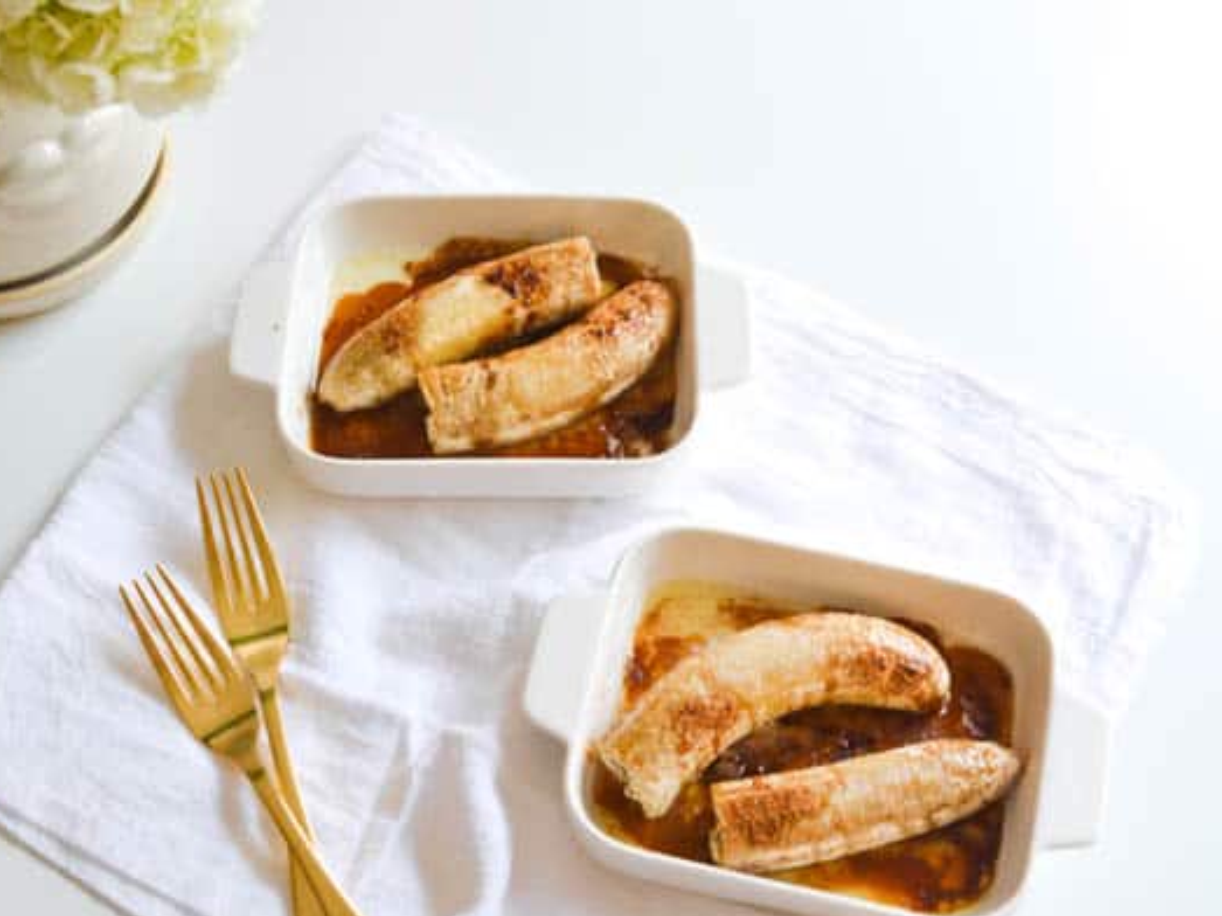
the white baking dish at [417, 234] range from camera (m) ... 0.92
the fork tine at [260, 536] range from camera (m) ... 0.85
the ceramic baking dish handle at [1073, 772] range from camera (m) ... 0.77
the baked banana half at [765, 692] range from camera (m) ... 0.79
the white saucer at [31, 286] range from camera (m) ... 0.89
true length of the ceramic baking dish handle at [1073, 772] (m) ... 0.05
